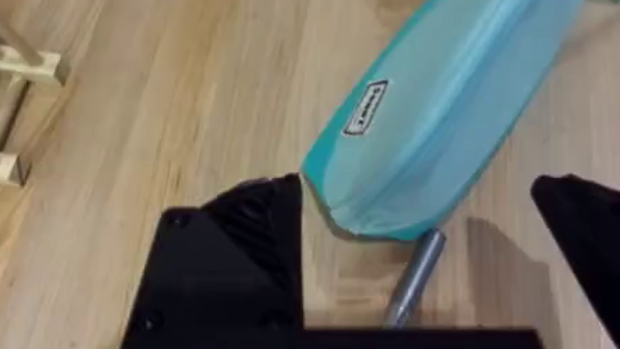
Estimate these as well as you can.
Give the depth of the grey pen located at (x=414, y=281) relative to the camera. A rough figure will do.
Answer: I'd estimate 27 centimetres.
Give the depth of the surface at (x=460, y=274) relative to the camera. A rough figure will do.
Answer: I'd estimate 28 centimetres.
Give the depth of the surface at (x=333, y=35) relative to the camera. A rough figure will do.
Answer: I'd estimate 33 centimetres.
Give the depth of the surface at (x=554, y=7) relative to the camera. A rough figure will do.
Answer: I'd estimate 25 centimetres.
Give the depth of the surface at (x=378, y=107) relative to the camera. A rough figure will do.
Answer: I'd estimate 25 centimetres.
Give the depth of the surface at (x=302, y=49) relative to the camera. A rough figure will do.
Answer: I'd estimate 33 centimetres.
